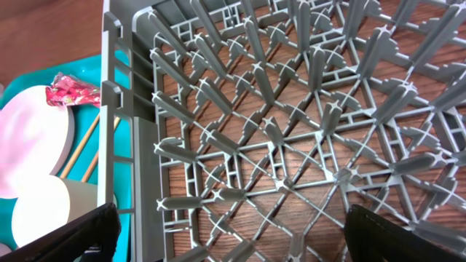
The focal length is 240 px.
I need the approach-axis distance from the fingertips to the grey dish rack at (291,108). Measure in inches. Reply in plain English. The along-axis distance from the fingertips to the grey dish rack at (291,108) works out to 6.9 inches.
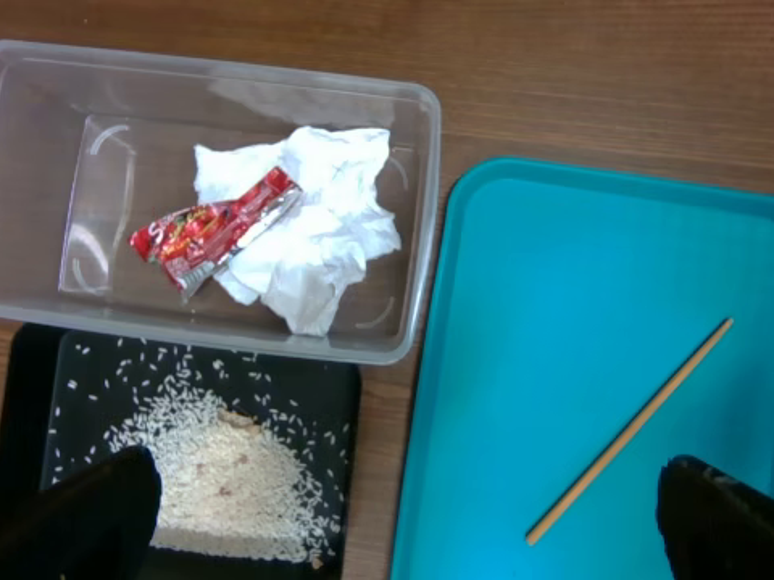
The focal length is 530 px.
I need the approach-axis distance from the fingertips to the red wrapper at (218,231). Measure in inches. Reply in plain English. The along-axis distance from the fingertips to the red wrapper at (218,231) works out to 12.2 inches.
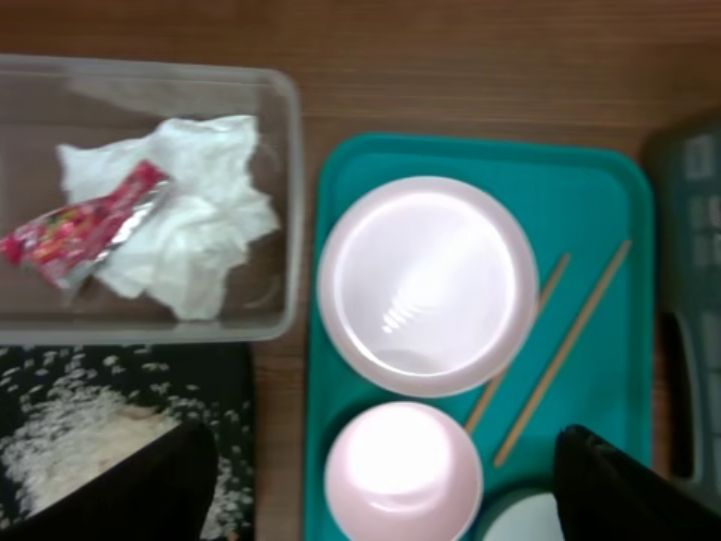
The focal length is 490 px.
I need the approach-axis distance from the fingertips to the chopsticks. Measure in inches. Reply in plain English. The along-axis distance from the fingertips to the chopsticks works out to 11.6 inches.
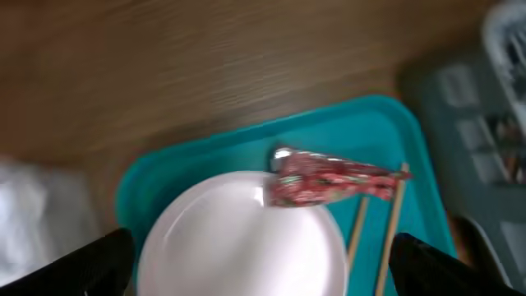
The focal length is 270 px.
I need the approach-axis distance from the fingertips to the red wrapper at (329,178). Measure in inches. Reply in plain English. The along-axis distance from the fingertips to the red wrapper at (329,178) works out to 5.0 inches.
